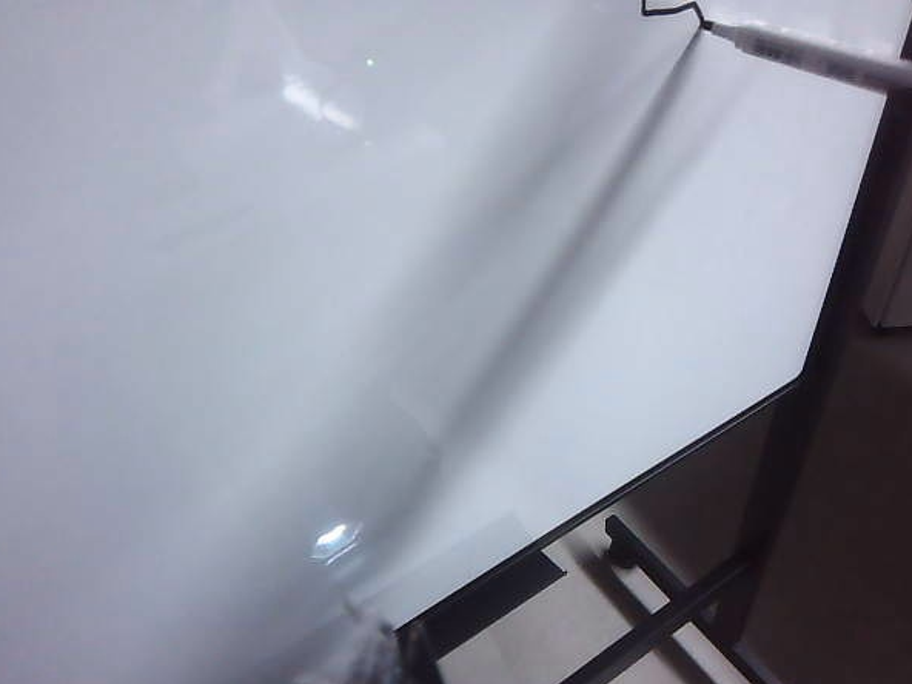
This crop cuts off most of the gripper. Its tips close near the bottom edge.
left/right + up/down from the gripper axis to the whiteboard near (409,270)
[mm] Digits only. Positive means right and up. (-21, -45)
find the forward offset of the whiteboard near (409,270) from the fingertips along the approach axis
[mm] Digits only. 264
